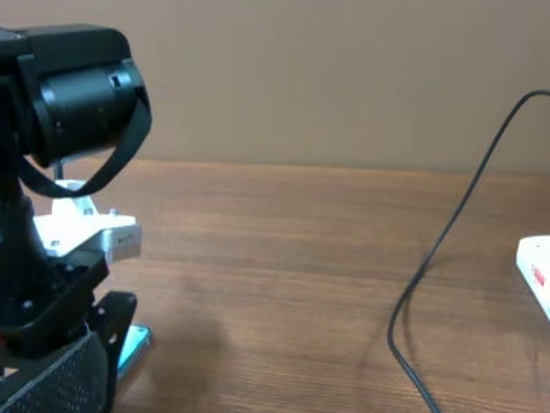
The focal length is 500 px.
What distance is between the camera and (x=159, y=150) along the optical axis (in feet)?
2.380

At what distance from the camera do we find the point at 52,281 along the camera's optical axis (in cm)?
27.3

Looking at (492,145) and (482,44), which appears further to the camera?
(492,145)

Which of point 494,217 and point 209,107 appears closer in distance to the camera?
point 494,217

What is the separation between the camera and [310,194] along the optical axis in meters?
0.583

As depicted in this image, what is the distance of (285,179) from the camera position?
2.062 feet

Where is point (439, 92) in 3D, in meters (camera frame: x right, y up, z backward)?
(0.199, 0.138, -0.571)

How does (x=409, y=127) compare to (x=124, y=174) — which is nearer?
(x=409, y=127)

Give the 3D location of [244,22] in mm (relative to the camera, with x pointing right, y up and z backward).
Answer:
(-36, 224, -600)

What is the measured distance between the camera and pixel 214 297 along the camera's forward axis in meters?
0.426

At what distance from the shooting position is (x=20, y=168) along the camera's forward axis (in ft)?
0.843

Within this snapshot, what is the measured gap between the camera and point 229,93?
25.66 inches

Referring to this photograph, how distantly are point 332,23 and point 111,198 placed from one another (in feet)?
1.095

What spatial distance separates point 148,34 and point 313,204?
309 mm

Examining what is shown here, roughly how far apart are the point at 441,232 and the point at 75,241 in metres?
0.329

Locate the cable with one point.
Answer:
(456, 215)

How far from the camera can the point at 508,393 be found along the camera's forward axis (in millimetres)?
305

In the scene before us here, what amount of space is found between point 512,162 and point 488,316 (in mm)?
292
